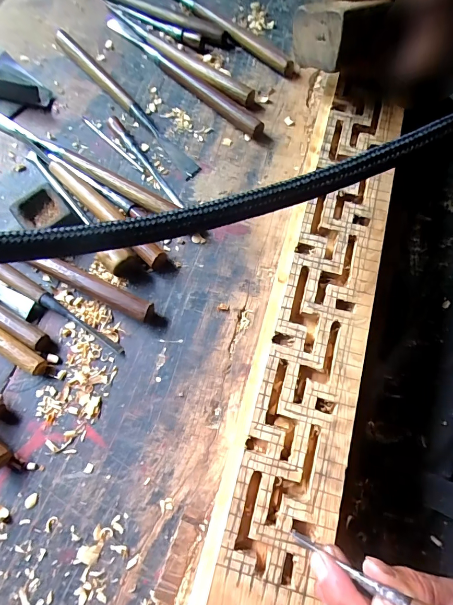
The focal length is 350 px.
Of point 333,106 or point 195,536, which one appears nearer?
point 195,536

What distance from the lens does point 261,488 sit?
0.800ft

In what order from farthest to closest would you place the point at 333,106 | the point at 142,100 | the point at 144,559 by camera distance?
the point at 142,100, the point at 333,106, the point at 144,559

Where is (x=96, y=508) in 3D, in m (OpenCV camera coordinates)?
(-0.099, 0.156, 0.269)

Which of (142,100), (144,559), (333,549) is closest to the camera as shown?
(333,549)

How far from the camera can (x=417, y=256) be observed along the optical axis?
46.0cm

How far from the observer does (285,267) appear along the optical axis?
0.299 m

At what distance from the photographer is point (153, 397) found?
29.4cm

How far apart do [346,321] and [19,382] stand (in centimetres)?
28.0

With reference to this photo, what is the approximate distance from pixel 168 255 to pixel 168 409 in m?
0.140

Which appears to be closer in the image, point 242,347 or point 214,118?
point 242,347

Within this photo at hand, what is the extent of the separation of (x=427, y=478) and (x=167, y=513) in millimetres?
255

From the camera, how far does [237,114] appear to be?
0.369 m

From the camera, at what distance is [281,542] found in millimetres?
232

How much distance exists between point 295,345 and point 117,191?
0.744ft

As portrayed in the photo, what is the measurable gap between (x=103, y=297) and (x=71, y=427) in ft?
0.359

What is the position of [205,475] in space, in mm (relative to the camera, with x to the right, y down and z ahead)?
(-16, 133, 273)

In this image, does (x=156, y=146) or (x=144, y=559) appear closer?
(x=144, y=559)

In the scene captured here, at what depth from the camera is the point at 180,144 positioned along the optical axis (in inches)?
14.89

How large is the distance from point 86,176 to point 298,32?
9.56 inches

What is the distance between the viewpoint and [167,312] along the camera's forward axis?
31.8 centimetres

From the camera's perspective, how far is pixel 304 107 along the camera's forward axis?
0.387 m

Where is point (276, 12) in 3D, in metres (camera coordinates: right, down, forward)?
(0.061, -0.356, 0.436)
